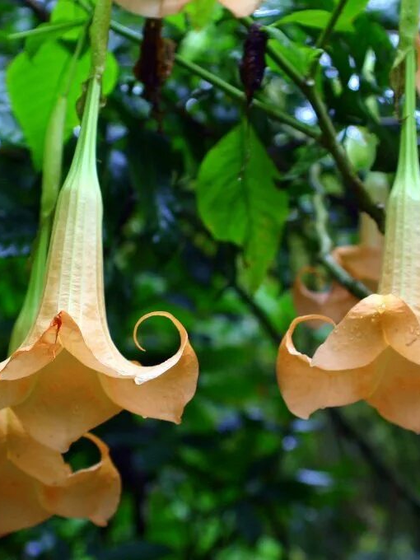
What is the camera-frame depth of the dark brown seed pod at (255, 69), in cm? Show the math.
Edge pixels: (259, 25), (247, 103)
True span across the line of sight ≈ 8.0 cm
Span in the image = √((259 - 247)² + (103 - 25)²) = 79 px
Focal length ≈ 760 px
Distance = focal length · true span / span in the image = 760 · 8.0 / 79 = 77.0 cm
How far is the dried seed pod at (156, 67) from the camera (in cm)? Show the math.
Edge pixels: (146, 18), (159, 129)
True span across the line of sight ≈ 11.6 cm
Span in the image = √((159 - 146)² + (129 - 18)²) = 112 px
Distance = focal length · true span / span in the image = 760 · 11.6 / 112 = 78.7 cm
